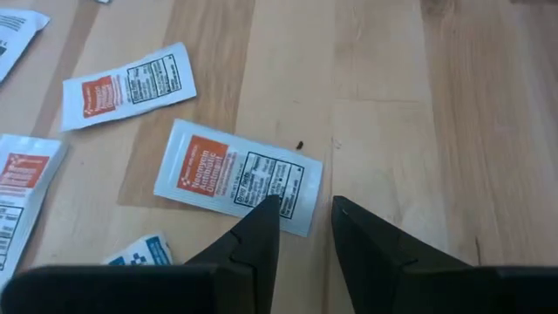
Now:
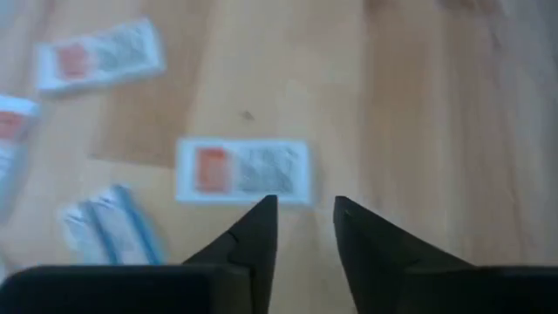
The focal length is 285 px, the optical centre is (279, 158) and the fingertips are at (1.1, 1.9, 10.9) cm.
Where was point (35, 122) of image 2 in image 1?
[59, 165]
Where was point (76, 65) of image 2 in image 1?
[103, 99]
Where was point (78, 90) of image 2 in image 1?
[105, 126]
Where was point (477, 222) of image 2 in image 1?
out of view
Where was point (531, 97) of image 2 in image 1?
out of view
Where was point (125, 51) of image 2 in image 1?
[157, 80]
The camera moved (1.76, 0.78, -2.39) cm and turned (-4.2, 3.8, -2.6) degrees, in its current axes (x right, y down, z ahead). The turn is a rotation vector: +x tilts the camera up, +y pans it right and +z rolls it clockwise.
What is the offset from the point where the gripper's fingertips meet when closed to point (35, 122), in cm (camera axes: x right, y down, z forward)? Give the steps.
In image 1: (59, 165)
Lens distortion: small
Corrected for the turn = (59, 165) rotated by (4.2, -3.8, 2.6) degrees = (27, 133)
Parallax in y = 133 - 122 = 11 px
Pixels from centre = 133 - 158 = -25 px
Depth = (focal length * move down - pixels from centre * move ahead) / parallax = (285 * 0.78 - (-25) * (-2.39)) / 11 = (222.3 - 59.75) / 11 = 162.55 / 11 = 14.8 cm
Right of the camera: about -12.9 cm
Down from the camera: about -1.9 cm
Offset = (right, down, depth) - fingertips = (-12.9, -1.9, 14.8) - (1.1, 1.9, 10.9) = (-14.0, -3.8, 3.9) cm
Between the fingers? no
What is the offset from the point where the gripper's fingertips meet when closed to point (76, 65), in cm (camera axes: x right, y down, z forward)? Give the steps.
In image 1: (103, 99)
Lens distortion: small
Corrected for the turn = (103, 99) rotated by (4.2, -3.8, 2.6) degrees = (75, 65)
Parallax in x = 75 - 76 = -1 px, too small to triangulate
Depth: about 15.1 cm
Right of the camera: about -10.9 cm
Down from the camera: about -5.0 cm
Offset = (right, down, depth) - fingertips = (-10.9, -5.0, 15.1) - (1.1, 1.9, 10.9) = (-12.0, -6.9, 4.2) cm
Between the fingers? no
